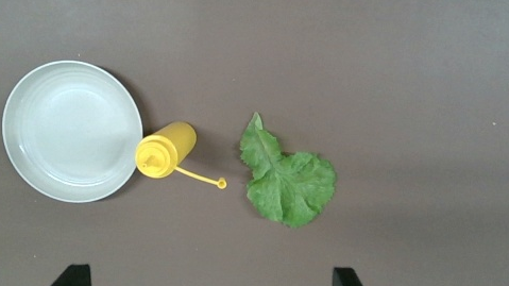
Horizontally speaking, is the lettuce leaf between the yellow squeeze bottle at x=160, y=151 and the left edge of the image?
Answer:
no
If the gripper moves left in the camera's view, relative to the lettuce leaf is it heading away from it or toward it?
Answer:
away from it
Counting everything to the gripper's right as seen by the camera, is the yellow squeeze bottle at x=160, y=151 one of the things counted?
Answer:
no
